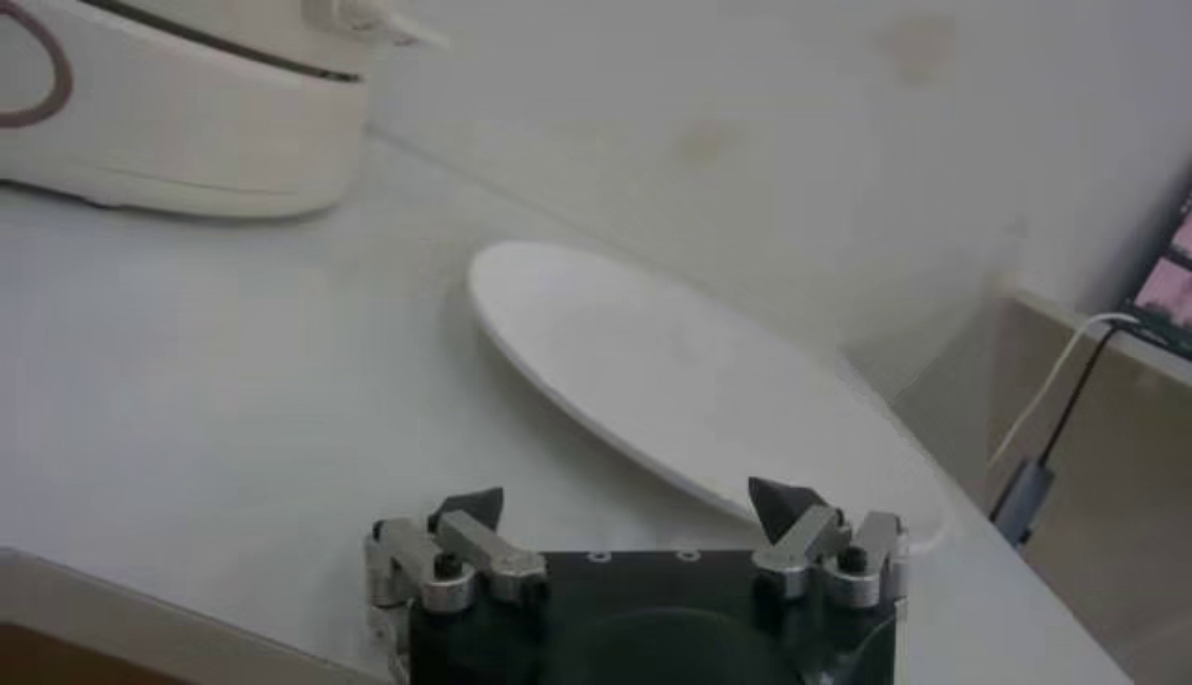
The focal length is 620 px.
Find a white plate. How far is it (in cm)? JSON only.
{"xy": [684, 384], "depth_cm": 40.0}
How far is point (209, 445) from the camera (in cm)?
19.3
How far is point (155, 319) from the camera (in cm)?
23.6
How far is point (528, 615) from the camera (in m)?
0.14
